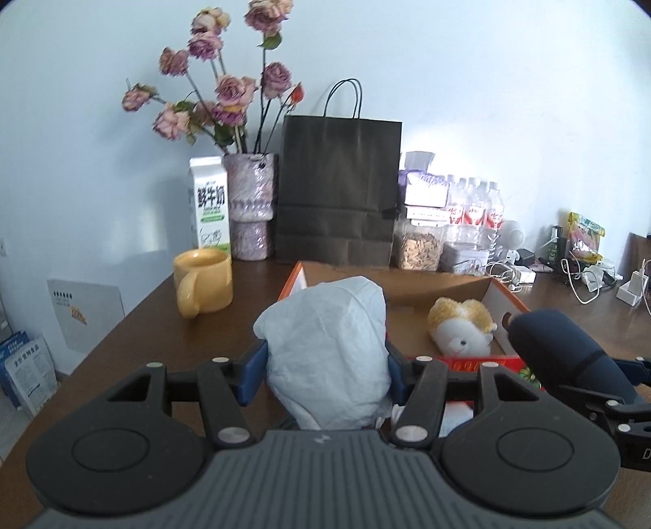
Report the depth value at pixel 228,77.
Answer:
roughly 44.6 cm
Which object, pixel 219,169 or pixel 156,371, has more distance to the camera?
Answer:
pixel 219,169
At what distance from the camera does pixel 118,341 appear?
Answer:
roughly 35.2 cm
